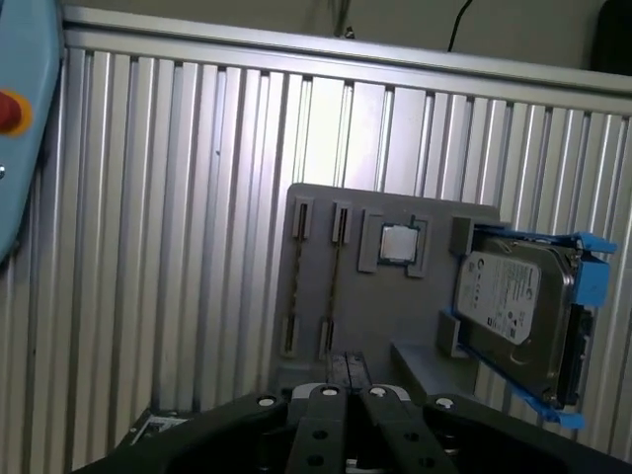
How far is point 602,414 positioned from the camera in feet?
1.342

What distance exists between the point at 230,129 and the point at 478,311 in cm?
27.4

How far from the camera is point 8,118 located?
307 millimetres

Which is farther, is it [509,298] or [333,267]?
[333,267]

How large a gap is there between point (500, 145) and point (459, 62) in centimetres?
8.8

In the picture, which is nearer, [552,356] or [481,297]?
[552,356]

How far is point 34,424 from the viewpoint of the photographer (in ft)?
1.235

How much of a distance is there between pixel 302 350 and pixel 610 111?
38.2cm

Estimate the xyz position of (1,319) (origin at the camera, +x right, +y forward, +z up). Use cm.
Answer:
(-29.9, 36.6, -7.4)

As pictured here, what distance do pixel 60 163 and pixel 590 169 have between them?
51.1cm

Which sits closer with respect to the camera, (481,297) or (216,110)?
(481,297)

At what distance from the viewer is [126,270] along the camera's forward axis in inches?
14.53

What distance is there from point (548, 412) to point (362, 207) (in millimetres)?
212

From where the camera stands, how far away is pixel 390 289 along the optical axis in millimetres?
375

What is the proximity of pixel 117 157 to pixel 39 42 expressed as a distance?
104mm

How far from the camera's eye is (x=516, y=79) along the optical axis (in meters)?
0.372

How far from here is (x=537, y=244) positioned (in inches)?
10.49

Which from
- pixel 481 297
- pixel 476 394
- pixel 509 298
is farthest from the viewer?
pixel 476 394

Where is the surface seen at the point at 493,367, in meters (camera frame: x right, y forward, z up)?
(0.137, 0.300, -0.098)

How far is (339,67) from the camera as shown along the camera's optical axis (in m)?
0.362

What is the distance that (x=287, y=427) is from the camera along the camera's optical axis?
0.100 metres

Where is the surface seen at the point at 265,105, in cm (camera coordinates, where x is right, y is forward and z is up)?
(-4.8, 36.3, 12.7)

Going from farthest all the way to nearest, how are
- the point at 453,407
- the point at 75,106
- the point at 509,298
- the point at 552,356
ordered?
the point at 75,106 > the point at 509,298 > the point at 552,356 > the point at 453,407
